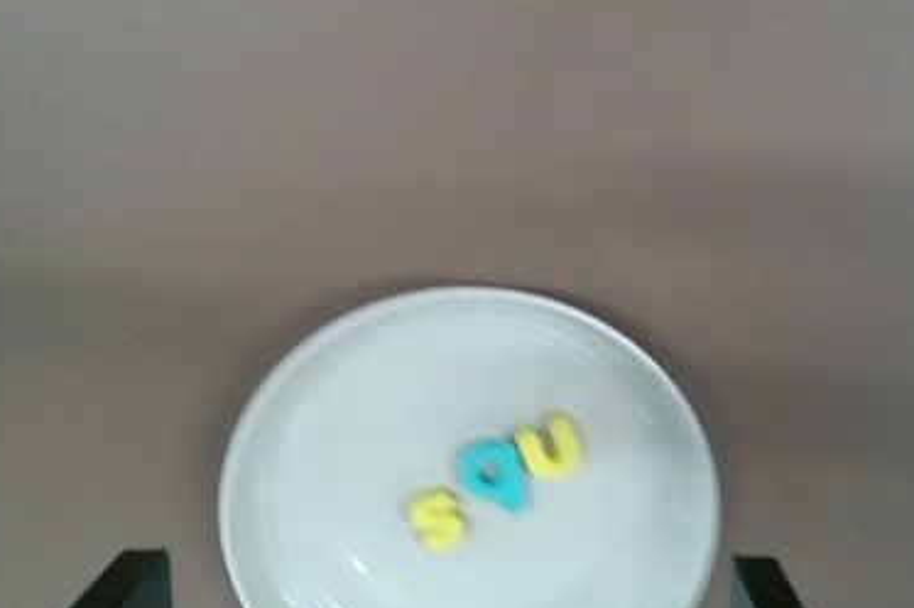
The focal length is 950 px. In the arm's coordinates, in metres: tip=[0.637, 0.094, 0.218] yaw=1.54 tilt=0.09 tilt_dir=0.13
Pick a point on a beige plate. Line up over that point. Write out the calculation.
Beige plate: pixel (577, 599)
Going straight down, the gripper lands at: (480, 270)
Offset right in the picture: about 0.040 m
Offset up in the picture: about -0.149 m
Picture right, in the arm's axes = (cos(yaw), sin(yaw)) = (cos(1.54), sin(1.54)) = (0.031, 1.000)
Picture up, in the arm's axes = (-sin(yaw), cos(yaw)) = (-1.000, 0.031)
Move = offset right * picture right + offset up * picture up = 0.040 * (0.031, 1.000) + (-0.149) * (-1.000, 0.031) = (0.150, 0.035) m
Target = tip + move = (0.637, 0.094) + (0.150, 0.035) = (0.787, 0.129) m
Distance to move = sqrt(0.150^2 + 0.035^2) = 0.154 m
Lined up already (within 0.02 m)? 0.154 >= 0.02, so no
